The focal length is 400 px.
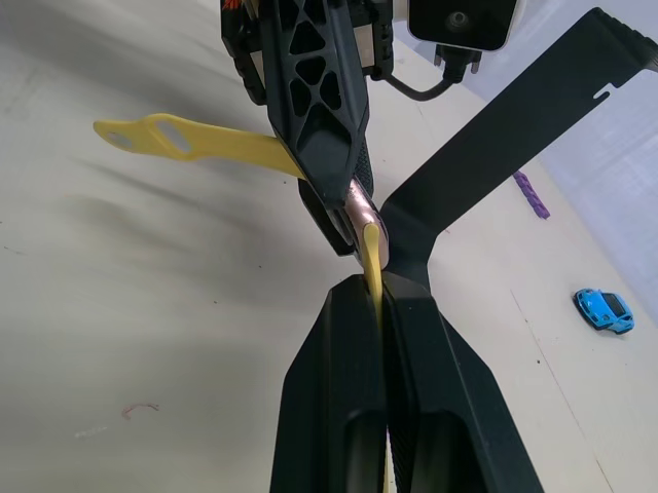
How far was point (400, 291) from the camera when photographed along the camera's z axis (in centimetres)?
8.2

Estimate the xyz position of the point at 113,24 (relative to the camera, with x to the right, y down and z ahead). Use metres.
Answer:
(-0.132, -0.134, 0.239)

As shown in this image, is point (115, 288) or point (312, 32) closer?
point (312, 32)

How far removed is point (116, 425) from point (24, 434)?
0.023 m

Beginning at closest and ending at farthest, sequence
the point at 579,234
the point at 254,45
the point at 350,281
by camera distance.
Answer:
the point at 350,281
the point at 254,45
the point at 579,234

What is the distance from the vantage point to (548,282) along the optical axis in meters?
0.430

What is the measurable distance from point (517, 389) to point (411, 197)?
146mm

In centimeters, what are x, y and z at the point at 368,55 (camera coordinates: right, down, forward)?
(1.4, -6.9, 14.5)

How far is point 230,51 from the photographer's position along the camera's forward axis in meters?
0.137

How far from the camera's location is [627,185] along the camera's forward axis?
80.8 centimetres

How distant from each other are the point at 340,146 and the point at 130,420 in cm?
10.4

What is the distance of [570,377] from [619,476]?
0.233 feet

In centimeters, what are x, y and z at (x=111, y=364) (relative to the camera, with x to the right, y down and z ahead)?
(-7.2, 3.9, 13.0)

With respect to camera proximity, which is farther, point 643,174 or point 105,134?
point 643,174

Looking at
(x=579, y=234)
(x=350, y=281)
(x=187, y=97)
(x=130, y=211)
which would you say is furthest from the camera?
(x=579, y=234)

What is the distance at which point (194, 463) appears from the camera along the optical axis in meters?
0.127

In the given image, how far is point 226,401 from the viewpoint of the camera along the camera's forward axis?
14.5 centimetres

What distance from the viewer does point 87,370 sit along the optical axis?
12.4 centimetres

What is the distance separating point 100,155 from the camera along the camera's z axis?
17.7 cm

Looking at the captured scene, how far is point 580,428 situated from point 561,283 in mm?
211

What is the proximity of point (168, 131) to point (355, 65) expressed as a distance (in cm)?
6.2

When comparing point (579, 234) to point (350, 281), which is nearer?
point (350, 281)

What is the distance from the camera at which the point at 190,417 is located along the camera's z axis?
0.134 meters
